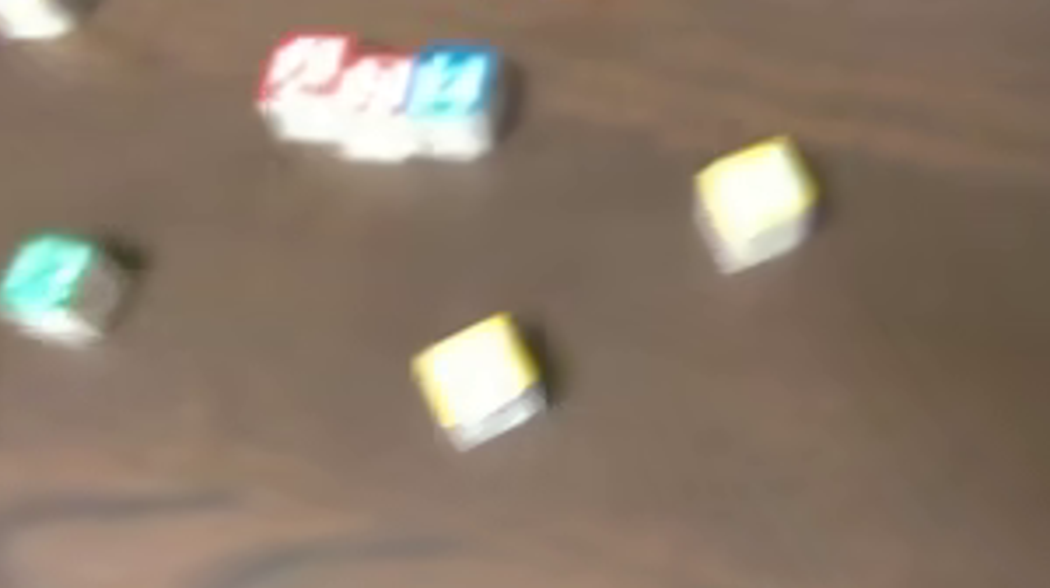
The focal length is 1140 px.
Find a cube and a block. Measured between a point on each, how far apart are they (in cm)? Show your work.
Cube: at (750, 187), depth ≈ 41.3 cm
Block: at (481, 379), depth ≈ 39.9 cm
Offset across the image ≈ 11.9 cm
Depth offset = 41.3 - 39.9 = 1.4 cm
Total distance = √(offset across the image² + depth offset²) = √(11.9² + 1.4²) = 12.0 cm
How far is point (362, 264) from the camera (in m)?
0.458
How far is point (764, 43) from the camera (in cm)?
47.3
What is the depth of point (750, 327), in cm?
42.4
